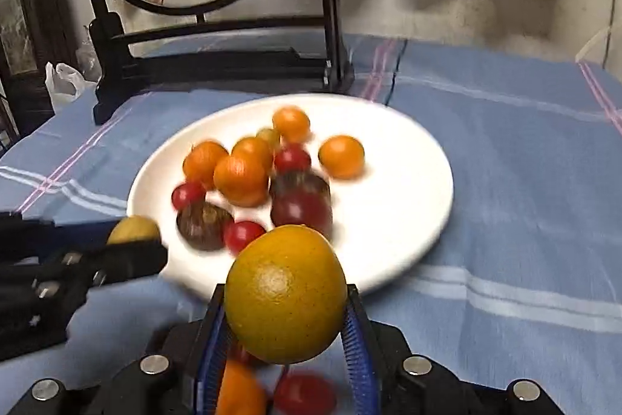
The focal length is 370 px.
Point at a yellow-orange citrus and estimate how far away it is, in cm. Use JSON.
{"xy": [285, 294], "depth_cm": 9.5}
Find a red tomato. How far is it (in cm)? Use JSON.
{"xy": [305, 397], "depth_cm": 15.9}
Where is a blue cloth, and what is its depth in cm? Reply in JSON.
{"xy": [558, 212], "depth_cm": 25.4}
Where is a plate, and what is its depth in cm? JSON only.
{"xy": [406, 176], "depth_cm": 29.6}
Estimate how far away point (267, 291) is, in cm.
9.6
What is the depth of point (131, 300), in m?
0.246
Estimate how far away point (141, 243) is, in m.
0.152
